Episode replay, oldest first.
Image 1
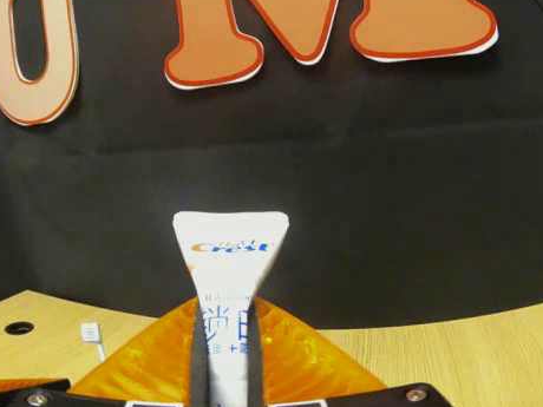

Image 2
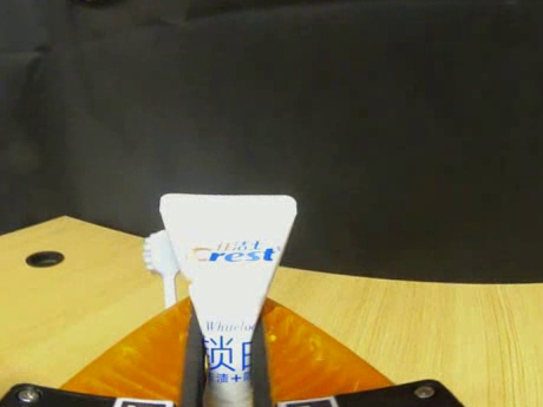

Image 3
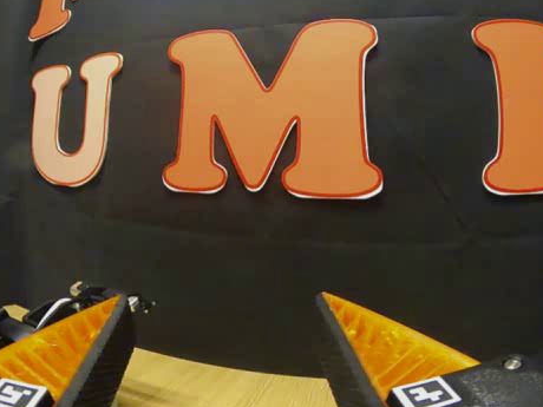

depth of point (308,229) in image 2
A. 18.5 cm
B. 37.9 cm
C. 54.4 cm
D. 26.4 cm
B.
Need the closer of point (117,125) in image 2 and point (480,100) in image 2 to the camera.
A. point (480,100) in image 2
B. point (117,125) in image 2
A.
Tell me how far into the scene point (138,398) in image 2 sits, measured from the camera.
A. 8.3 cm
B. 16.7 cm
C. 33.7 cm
A.
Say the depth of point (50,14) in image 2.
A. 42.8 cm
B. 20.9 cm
A.
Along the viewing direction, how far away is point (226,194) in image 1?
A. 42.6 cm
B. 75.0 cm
A.
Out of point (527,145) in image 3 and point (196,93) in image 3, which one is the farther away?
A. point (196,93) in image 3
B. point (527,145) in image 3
A.
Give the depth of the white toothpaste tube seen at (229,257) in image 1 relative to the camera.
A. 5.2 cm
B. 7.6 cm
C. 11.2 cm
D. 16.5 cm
D.
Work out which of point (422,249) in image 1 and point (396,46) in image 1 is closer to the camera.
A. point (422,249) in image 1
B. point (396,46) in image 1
B.
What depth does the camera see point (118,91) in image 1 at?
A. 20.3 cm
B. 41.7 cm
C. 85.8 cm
B.
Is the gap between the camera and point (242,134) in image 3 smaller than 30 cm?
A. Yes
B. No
B.
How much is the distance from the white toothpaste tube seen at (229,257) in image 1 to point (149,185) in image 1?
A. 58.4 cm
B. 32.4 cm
B.
